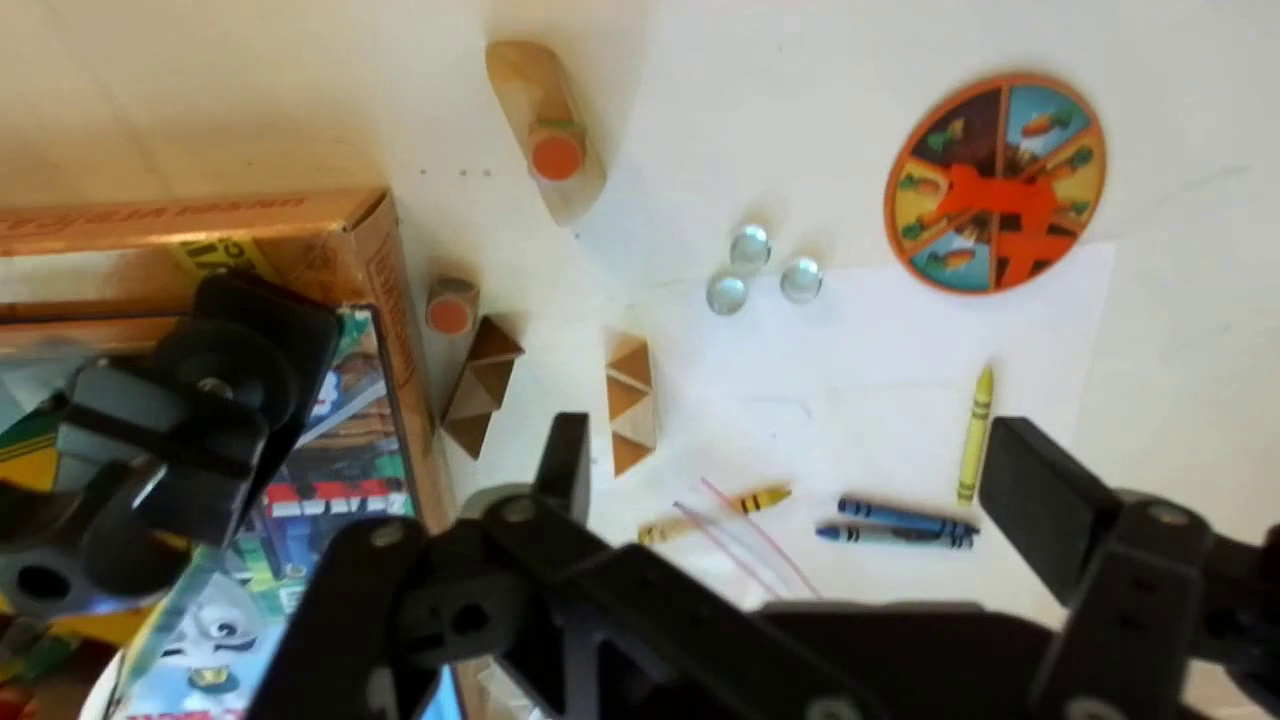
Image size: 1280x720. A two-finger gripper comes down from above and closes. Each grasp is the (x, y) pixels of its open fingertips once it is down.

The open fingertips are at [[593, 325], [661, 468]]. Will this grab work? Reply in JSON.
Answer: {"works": true}

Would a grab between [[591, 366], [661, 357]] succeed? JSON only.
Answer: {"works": true}

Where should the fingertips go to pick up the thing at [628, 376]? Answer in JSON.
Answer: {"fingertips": [[586, 408], [672, 402]]}

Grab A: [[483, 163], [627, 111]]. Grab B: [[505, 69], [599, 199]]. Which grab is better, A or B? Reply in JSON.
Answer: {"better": "A", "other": "slips"}

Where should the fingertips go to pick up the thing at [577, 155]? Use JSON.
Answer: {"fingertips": [[499, 161], [611, 115]]}

